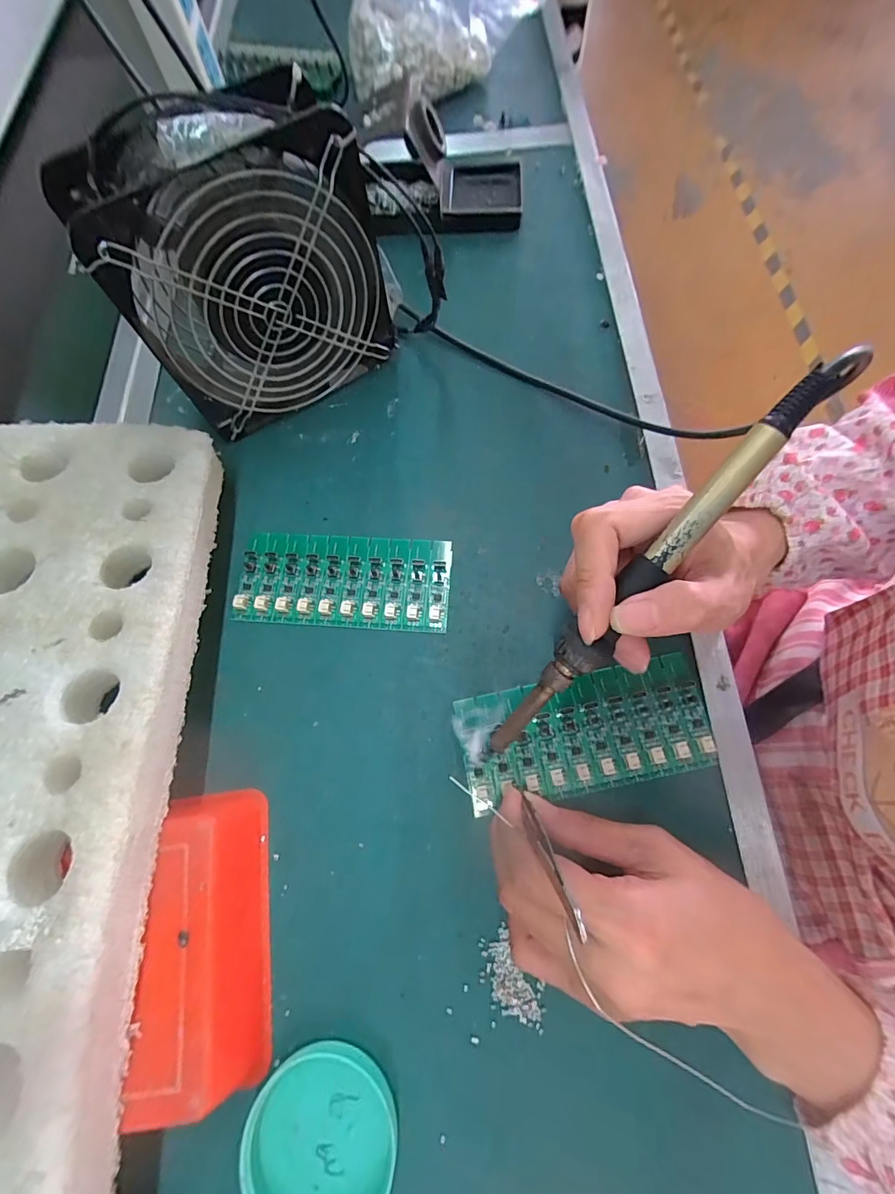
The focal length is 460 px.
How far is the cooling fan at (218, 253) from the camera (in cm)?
28.3
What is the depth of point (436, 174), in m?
0.35
